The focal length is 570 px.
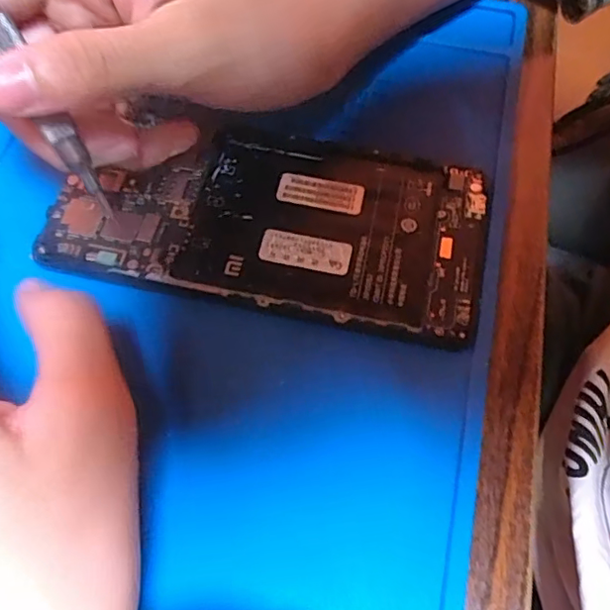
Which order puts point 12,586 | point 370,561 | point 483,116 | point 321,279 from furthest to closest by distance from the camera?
point 483,116 → point 321,279 → point 370,561 → point 12,586

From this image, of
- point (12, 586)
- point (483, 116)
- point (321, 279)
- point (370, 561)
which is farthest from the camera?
point (483, 116)

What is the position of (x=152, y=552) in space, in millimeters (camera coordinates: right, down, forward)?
(-41, 66, 153)

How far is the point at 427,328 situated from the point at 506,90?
0.391ft

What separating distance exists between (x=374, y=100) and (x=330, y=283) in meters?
0.09

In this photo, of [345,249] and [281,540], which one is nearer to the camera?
[281,540]

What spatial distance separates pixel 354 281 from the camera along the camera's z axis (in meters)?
0.19

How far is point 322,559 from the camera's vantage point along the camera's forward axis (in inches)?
6.11

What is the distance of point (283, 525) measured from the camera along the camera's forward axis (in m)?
0.16

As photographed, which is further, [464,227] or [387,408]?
[464,227]

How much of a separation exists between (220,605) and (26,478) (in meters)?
0.06

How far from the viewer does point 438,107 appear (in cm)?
23.1

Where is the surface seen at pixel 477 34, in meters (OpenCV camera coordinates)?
(0.076, -0.119, 0.251)

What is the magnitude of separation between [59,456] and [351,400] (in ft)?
0.28

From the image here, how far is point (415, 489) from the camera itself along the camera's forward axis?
16.4 centimetres

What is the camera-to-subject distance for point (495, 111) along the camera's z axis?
9.08 inches

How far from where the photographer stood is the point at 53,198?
19.7 cm

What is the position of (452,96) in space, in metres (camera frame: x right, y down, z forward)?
(0.061, -0.086, 0.234)

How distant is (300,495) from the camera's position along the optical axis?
0.16m

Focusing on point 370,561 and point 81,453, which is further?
point 370,561

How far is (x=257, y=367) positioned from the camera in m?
0.18

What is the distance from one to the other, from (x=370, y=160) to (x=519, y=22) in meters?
0.11

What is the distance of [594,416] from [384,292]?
0.20 m
